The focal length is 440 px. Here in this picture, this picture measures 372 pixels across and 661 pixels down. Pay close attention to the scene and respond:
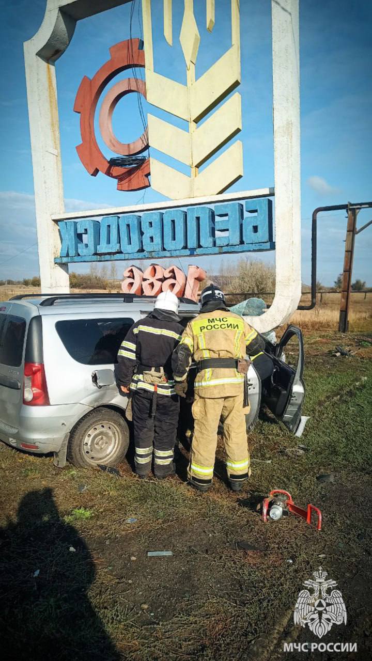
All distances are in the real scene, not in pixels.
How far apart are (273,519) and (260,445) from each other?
5.82 ft

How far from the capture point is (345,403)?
6.92 m

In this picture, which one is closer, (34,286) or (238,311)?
(238,311)

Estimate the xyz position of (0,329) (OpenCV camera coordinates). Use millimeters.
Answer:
(-1904, -8, 4523)

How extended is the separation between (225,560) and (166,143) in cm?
772

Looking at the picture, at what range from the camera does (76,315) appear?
172 inches

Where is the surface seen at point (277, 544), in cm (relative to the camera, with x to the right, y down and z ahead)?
(67, 156, 322)

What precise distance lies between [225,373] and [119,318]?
54.4 inches

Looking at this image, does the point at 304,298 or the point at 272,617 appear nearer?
the point at 272,617

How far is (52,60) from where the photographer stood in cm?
983

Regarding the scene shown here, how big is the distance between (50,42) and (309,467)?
9.86m

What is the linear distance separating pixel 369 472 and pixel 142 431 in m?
2.30

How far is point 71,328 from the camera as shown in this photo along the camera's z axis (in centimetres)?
431

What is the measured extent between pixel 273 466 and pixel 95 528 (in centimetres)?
200

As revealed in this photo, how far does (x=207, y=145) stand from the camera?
26.6 feet

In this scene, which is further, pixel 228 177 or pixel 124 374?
pixel 228 177

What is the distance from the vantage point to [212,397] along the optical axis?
392 cm

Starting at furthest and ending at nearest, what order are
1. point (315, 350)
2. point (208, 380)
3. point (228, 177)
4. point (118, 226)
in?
point (315, 350) > point (118, 226) > point (228, 177) > point (208, 380)

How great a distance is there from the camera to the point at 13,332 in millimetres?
4316

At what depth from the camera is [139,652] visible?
7.41 ft

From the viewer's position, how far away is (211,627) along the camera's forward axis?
2.42m

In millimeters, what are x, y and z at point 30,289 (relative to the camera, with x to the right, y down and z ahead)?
(-9424, -2454, 26703)

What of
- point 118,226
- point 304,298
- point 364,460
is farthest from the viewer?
point 304,298
